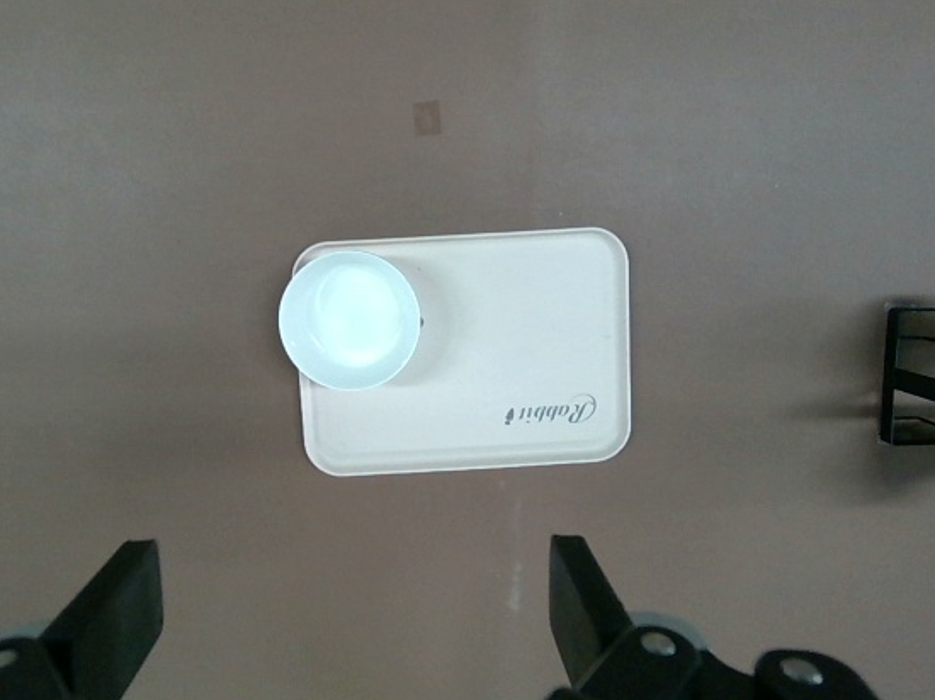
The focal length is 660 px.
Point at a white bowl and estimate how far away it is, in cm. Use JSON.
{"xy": [351, 311], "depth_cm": 59.1}
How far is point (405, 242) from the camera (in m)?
0.600
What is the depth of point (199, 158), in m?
0.592
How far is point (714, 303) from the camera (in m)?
0.610
